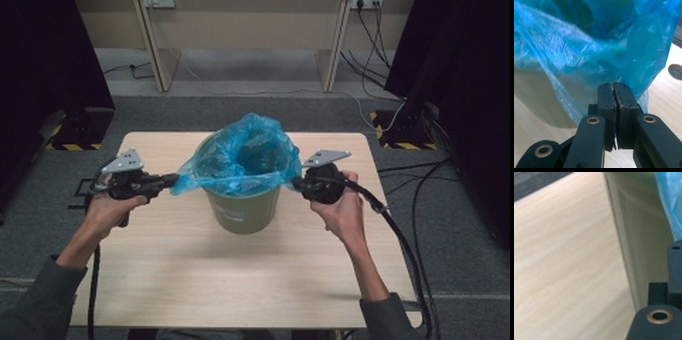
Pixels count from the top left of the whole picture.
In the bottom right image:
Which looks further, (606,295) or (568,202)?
(568,202)

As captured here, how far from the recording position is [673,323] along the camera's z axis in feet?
0.221

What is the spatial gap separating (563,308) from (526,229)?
0.140 metres

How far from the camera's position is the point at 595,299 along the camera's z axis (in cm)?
33.9

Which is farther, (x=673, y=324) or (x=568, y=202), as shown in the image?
(x=568, y=202)

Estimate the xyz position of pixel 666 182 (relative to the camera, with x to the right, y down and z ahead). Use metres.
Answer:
(0.026, -0.028, 0.118)

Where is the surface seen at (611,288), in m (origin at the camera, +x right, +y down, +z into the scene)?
(0.015, 0.034, 0.347)

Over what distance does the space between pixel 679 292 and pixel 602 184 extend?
0.430m

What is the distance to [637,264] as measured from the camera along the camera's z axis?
0.729 feet

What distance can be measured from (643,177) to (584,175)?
1.292ft

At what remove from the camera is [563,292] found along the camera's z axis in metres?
0.352

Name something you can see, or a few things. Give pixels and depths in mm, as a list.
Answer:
- bin [634, 216]: 186 mm

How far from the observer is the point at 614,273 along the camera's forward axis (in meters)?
0.360

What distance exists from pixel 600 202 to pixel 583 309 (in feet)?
0.600

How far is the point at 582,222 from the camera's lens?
1.411 feet

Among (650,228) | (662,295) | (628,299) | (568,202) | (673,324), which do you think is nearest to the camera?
(673,324)

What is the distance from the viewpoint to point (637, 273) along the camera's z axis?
232 mm

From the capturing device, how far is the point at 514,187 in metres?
1.703
